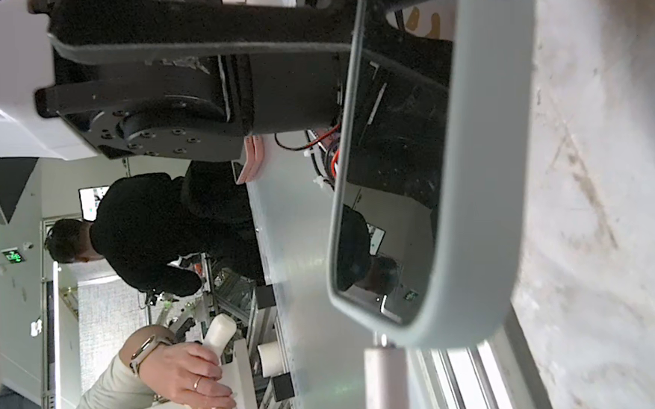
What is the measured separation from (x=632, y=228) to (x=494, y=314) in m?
0.087

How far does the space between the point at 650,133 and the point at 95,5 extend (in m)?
0.136

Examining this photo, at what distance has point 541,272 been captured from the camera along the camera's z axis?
0.540 ft

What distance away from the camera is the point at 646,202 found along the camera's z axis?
12.1 centimetres

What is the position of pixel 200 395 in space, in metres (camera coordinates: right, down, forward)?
(-0.182, 0.262, 0.788)

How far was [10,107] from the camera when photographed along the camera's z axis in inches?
9.31

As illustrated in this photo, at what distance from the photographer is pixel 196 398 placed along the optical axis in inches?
31.09

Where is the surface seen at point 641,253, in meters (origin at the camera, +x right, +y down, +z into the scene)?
(0.084, 0.012, 0.124)

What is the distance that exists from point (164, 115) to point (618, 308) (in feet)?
0.697

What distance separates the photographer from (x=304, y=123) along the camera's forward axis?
300 millimetres

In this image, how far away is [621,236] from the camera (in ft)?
0.425

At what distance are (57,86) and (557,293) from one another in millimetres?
222

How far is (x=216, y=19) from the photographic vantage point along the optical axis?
12.3cm

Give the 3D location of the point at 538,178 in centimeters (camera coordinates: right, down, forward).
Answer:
(7.1, -0.8, 15.9)

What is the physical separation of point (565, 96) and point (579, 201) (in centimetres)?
3.0

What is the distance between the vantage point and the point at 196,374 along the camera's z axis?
802 millimetres

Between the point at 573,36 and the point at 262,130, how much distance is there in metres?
0.192

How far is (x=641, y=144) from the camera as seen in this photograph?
119mm
